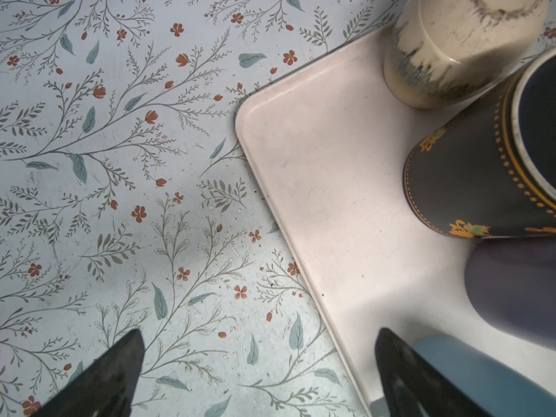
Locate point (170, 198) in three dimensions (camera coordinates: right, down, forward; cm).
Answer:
(-11.9, -1.0, 24.7)

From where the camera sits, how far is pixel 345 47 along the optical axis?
0.841 feet

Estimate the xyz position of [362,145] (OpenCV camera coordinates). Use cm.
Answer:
(8.7, -6.2, 25.5)

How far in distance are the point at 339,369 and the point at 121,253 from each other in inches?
9.67

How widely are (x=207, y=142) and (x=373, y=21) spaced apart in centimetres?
23.0

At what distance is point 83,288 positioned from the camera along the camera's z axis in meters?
0.232

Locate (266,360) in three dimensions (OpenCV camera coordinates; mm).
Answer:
(-12, 138, 227)

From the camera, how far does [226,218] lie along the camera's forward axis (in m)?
0.245

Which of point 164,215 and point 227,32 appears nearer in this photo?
point 164,215

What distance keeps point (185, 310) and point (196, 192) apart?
115 mm

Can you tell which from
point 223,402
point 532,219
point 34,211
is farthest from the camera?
point 34,211

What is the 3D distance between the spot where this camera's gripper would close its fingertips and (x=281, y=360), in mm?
159

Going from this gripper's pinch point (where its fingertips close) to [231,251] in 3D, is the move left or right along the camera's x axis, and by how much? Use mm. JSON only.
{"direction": "left", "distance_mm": 41}

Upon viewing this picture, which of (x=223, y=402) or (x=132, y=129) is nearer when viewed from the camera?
(x=223, y=402)

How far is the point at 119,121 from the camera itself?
0.846ft

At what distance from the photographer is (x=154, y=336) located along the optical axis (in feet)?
0.747

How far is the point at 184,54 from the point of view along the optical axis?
0.270 m

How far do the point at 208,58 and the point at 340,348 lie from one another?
1.066 ft

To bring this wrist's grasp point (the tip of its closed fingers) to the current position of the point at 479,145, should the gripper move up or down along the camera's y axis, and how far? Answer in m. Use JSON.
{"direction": "up", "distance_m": 0.087}

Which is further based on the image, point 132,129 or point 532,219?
point 132,129

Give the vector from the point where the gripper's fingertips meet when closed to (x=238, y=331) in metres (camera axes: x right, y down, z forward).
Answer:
(-0.032, 0.064, 0.135)

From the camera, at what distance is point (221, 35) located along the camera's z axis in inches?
10.78

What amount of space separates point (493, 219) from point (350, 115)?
5.91 inches

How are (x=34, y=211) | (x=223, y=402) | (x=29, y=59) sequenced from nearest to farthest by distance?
(x=223, y=402) → (x=34, y=211) → (x=29, y=59)

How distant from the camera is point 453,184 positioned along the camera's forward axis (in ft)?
0.601

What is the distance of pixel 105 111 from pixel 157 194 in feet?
0.389

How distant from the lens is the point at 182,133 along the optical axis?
25.7 centimetres
